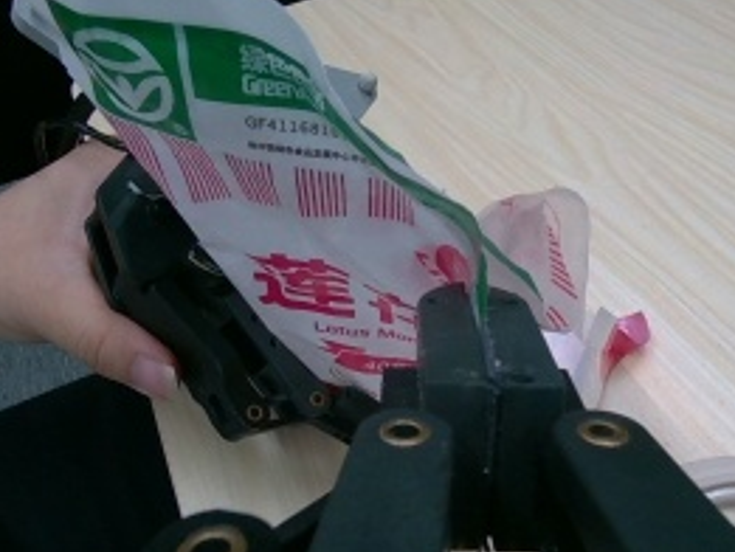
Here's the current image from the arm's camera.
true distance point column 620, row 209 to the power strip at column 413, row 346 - No power strip in this image.
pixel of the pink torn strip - column 626, row 339
